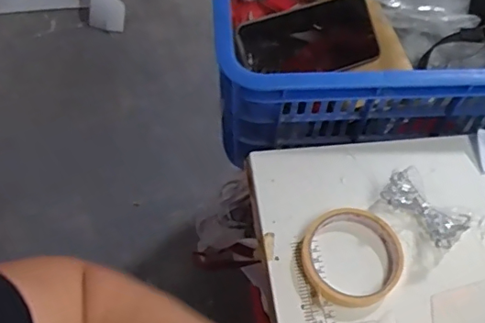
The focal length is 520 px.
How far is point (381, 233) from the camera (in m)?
0.466
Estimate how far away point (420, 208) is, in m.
0.487
